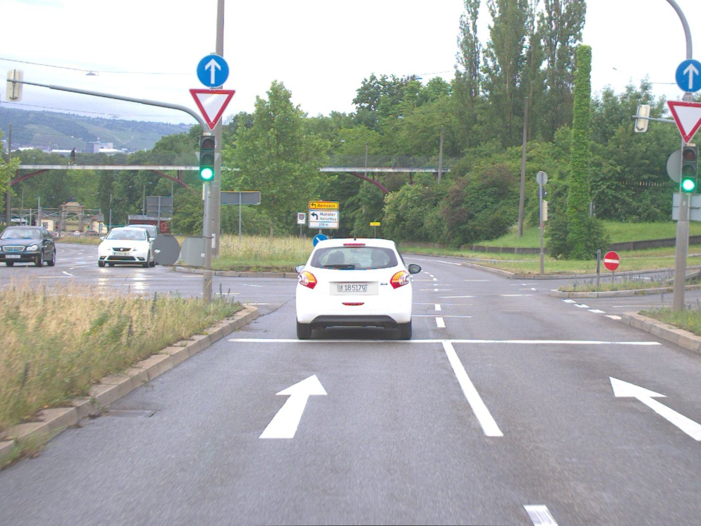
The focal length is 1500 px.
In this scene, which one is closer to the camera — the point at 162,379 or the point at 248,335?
the point at 162,379

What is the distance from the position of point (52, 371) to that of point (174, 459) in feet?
7.91

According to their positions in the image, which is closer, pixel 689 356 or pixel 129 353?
pixel 129 353

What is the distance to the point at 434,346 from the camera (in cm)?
2044

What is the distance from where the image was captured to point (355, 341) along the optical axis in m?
21.4

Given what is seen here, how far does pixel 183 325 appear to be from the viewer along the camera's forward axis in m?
19.9

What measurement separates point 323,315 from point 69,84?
29744 mm

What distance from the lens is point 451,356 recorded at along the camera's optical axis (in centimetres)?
1887

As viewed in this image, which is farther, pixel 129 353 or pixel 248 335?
pixel 248 335

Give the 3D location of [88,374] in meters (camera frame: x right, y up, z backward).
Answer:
(-2.23, -0.94, -12.83)

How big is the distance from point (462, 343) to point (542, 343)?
45.4 inches

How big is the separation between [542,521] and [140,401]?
646 centimetres

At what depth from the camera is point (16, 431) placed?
10.2m

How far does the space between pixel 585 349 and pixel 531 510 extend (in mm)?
11804

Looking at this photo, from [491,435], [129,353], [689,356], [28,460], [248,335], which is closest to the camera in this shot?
[28,460]

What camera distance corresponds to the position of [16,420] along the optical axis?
10.4m

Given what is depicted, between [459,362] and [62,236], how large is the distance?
3585 centimetres

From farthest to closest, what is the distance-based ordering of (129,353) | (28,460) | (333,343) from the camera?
(333,343) → (129,353) → (28,460)

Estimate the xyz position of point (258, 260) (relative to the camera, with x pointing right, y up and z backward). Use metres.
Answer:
(-3.05, 0.09, -49.53)

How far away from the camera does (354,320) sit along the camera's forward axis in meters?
20.6

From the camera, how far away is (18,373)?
10961mm

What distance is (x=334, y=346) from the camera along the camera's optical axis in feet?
67.4

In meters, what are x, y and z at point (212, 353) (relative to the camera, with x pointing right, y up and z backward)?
(-1.74, -1.14, -19.01)
